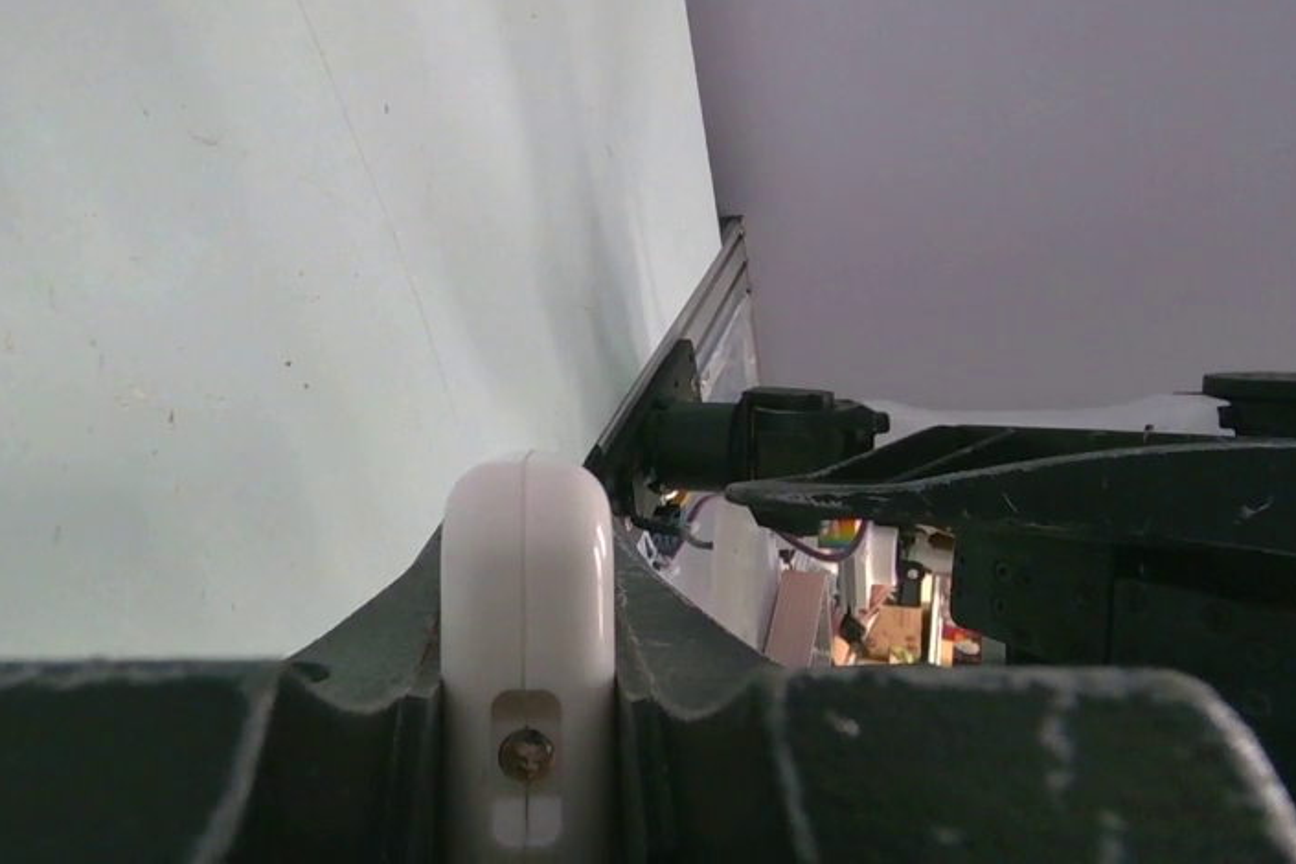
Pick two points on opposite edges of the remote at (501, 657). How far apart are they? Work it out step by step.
Actual span ≈ 1.7 cm
Opposite edges: (440, 657), (614, 657)
Span in the image = 614 - 440 = 174 px
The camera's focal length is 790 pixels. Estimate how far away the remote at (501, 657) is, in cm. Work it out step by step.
Distance from the camera = focal length · actual span / span in the image = 790 · 1.7 / 174 = 7.7 cm
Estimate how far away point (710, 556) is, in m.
0.704
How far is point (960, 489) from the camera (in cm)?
18.5
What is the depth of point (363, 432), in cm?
30.8
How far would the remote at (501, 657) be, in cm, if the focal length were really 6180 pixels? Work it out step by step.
Distance from the camera = focal length · actual span / span in the image = 6180 · 1.7 / 174 = 60.4 cm
